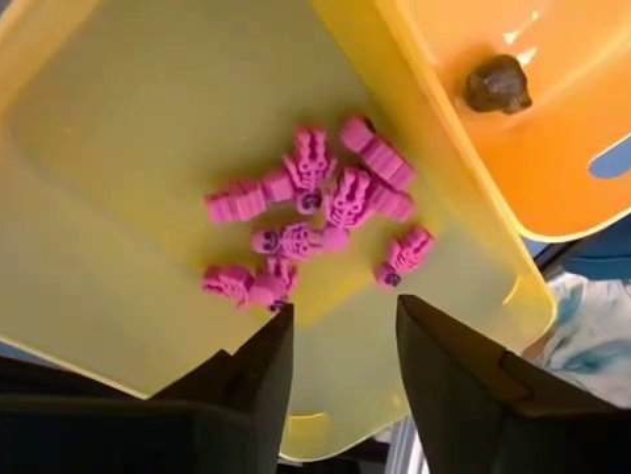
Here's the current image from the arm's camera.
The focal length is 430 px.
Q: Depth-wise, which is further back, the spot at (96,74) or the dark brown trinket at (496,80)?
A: dark brown trinket at (496,80)
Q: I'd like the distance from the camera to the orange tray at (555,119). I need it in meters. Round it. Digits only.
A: 0.17
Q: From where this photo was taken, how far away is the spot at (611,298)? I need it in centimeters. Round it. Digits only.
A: 177
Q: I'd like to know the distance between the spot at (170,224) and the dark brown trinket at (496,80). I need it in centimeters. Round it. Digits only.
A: 14
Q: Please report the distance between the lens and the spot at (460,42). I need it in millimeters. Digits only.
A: 155
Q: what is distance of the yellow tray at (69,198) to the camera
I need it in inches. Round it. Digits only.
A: 6
